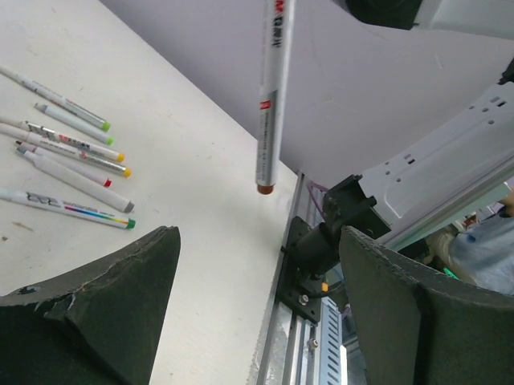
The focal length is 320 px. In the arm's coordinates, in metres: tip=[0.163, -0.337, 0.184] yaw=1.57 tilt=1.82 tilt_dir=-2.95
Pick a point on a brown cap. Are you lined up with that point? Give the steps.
Brown cap: pixel (265, 190)
Spot straight below the gripper: (114, 375)
Error right in the picture ≈ -0.005 m (measured parallel to the ground, though from here the point appears right of the landing spot)
Error up in the picture ≈ 0.021 m
Picture right, in the arm's axes = (cos(yaw), sin(yaw)) = (cos(1.57), sin(1.57)) = (0.001, 1.000)
Picture up, in the arm's axes = (-sin(yaw), cos(yaw)) = (-1.000, 0.001)
Move = error right × picture right + error up × picture up = -0.005 × (0.001, 1.000) + 0.021 × (-1.000, 0.001) = (-0.021, -0.005) m
Target = tip + move = (0.163, -0.337) + (-0.021, -0.005) = (0.142, -0.342) m
Length of the move = √((-0.021)² + (-0.005)²) = 0.022 m
Lined up (within 0.02 m)? 0.022 ≥ 0.02, so no
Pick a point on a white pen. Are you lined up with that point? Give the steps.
White pen: pixel (43, 164)
Spot straight below the gripper: (114, 375)
Error right in the picture ≈ -0.137 m
Error up in the picture ≈ 0.139 m
Picture right, in the arm's axes = (cos(yaw), sin(yaw)) = (cos(1.57), sin(1.57)) = (0.001, 1.000)
Picture up, in the arm's axes = (-sin(yaw), cos(yaw)) = (-1.000, 0.001)
Move = error right × picture right + error up × picture up = -0.137 × (0.001, 1.000) + 0.139 × (-1.000, 0.001) = (-0.139, -0.137) m
Target = tip + move = (0.163, -0.337) + (-0.139, -0.137) = (0.024, -0.474) m
Length of the move = √((-0.139)² + (-0.137)²) = 0.195 m
Lined up (within 0.02 m)? 0.195 ≥ 0.02, so no
